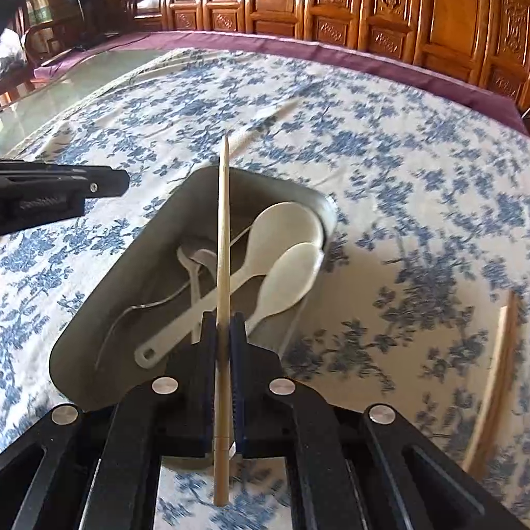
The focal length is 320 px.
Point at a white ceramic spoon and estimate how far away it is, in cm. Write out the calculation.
Pixel: (292, 277)
Opposite edges: (266, 277), (297, 302)
Size in the image = √((297 - 266)² + (302 - 277)²) = 40 px
Physical size ≈ 2.9 cm
Depth = focal length × physical size / size in the image = 320 × 2.9 / 40 = 23.2 cm
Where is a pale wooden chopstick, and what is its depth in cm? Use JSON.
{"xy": [222, 404], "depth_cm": 10.9}
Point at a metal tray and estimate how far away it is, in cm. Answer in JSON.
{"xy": [147, 272], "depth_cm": 22.9}
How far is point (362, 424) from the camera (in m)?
0.064
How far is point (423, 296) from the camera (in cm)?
22.2
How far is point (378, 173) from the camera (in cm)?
31.9
